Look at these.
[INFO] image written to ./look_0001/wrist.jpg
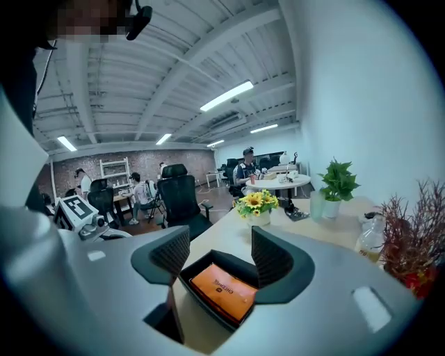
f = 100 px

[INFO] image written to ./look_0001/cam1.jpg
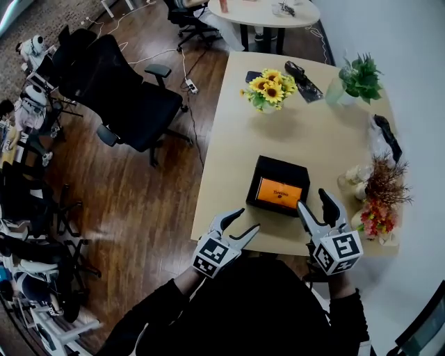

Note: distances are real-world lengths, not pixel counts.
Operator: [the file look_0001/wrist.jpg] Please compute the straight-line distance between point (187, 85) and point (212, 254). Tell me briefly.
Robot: 2.95 m
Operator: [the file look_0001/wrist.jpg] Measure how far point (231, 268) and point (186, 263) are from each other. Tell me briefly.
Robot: ~0.21 m
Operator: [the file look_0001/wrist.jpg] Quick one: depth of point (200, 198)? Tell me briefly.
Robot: Around 3.87 m.
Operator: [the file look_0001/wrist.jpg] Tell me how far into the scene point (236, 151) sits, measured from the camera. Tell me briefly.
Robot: 5.71 m, roughly.
